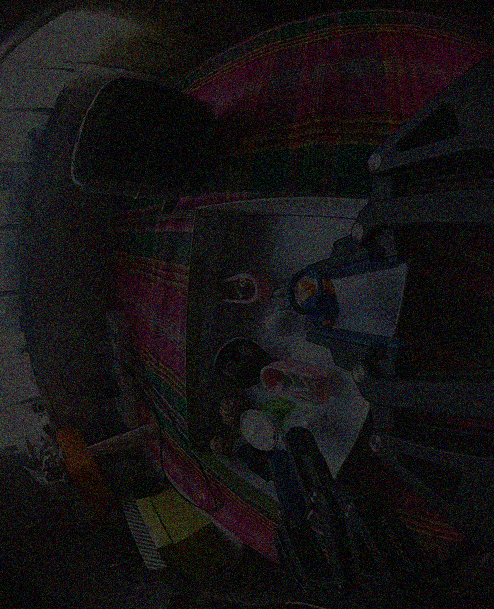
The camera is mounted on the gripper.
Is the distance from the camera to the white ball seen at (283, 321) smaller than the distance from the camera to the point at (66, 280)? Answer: yes
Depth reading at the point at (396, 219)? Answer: 59 millimeters
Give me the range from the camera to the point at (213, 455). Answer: 210 millimeters
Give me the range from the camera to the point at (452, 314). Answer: 95 millimeters
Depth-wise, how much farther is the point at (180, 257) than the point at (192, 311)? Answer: 60 millimeters
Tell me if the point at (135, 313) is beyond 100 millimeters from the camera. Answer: yes
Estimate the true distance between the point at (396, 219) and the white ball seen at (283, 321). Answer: 92 millimeters
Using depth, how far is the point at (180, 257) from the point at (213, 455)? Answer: 217 millimeters
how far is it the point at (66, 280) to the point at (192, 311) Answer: 418 millimeters
